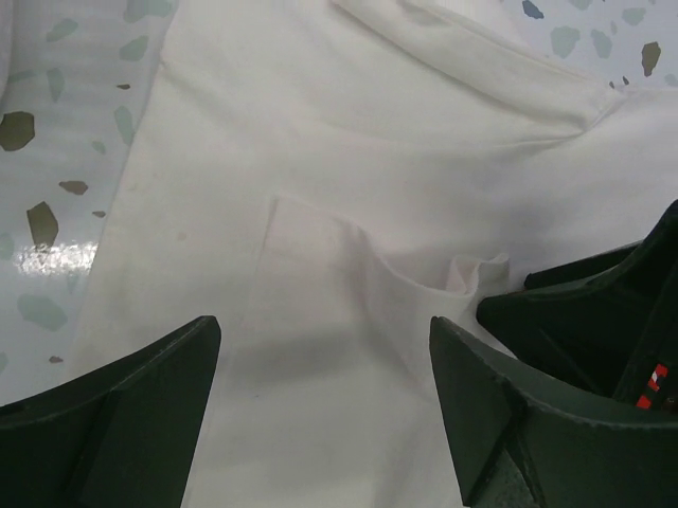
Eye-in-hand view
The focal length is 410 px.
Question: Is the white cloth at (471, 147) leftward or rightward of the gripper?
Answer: In the photo, the white cloth at (471, 147) is found to the right of the gripper.

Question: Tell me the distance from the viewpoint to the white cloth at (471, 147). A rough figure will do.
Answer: Measured from the camera, the white cloth at (471, 147) is 0.23 m away.

